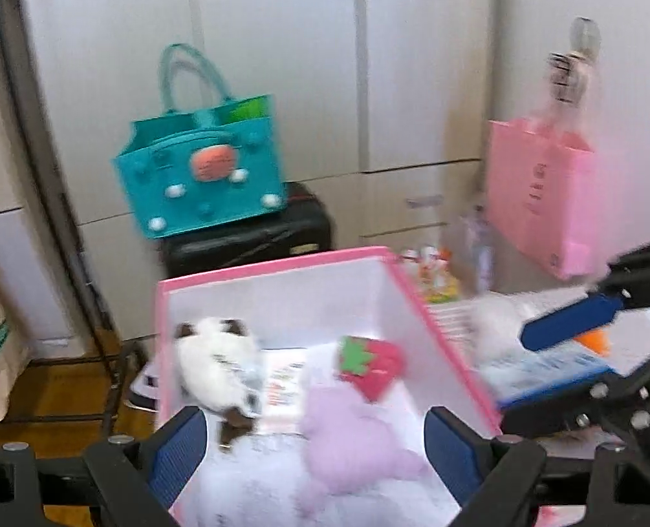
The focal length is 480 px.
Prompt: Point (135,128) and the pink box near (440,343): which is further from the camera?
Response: point (135,128)

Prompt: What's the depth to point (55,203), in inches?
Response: 40.9 inches

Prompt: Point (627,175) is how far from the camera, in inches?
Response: 28.8 inches

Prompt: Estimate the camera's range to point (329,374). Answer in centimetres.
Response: 44.9 centimetres

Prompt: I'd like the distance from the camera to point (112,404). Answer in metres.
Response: 1.020 metres

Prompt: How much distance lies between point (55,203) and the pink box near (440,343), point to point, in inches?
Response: 40.7 inches

